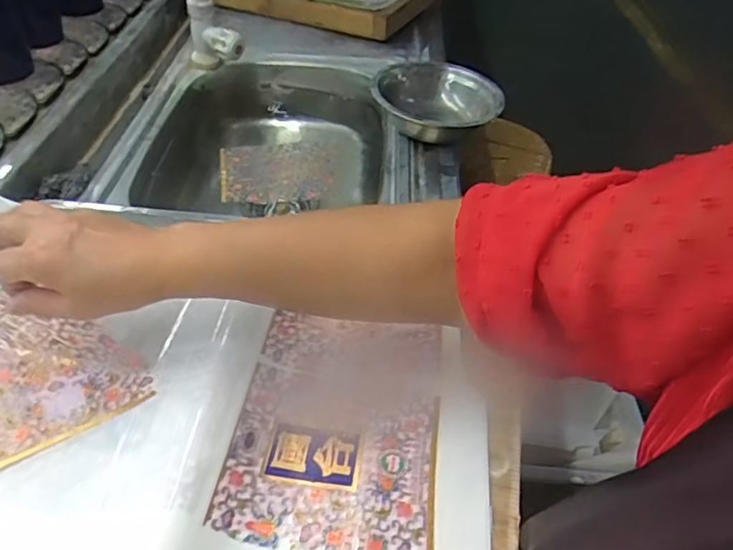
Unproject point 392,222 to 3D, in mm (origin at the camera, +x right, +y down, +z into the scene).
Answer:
(17, -35, 378)

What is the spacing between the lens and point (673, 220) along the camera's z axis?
249mm

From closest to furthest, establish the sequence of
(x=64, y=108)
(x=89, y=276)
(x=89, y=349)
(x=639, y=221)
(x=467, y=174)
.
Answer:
(x=639, y=221), (x=89, y=276), (x=89, y=349), (x=64, y=108), (x=467, y=174)

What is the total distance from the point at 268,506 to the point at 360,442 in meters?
0.077

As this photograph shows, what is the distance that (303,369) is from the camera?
456mm

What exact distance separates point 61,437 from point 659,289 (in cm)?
39.2

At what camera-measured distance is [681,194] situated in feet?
0.825

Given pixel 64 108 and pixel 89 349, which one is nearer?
pixel 89 349

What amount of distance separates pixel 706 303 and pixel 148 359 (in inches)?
14.93

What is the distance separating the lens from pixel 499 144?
1.142 metres

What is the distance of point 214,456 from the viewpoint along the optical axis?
0.380 m

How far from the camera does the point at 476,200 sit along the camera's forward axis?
34.8 cm

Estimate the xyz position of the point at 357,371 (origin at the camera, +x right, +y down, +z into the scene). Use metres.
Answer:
(-0.007, 0.078, 0.458)

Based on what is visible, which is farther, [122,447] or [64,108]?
[64,108]

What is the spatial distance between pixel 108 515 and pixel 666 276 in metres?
0.345

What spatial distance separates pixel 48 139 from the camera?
62.5 centimetres

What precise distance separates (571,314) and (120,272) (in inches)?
11.01

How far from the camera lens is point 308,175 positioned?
73.0 centimetres

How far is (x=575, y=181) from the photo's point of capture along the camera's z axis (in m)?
0.315

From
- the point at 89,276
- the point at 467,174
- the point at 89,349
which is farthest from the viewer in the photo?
the point at 467,174

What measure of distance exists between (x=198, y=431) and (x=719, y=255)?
32.2cm

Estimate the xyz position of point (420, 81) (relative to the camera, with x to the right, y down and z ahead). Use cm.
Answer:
(7.4, -26.7, 77.9)

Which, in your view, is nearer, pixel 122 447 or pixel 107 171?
pixel 122 447
